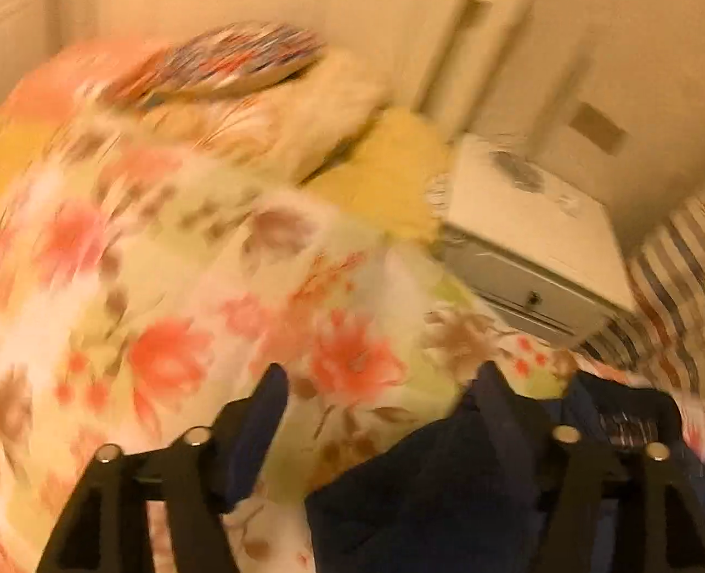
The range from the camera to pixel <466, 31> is 574 millimetres.
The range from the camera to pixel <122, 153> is 222 millimetres.
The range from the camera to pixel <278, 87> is 548 millimetres.
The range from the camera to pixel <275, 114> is 518 millimetres.
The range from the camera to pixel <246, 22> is 645 millimetres.
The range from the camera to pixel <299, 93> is 557 millimetres.
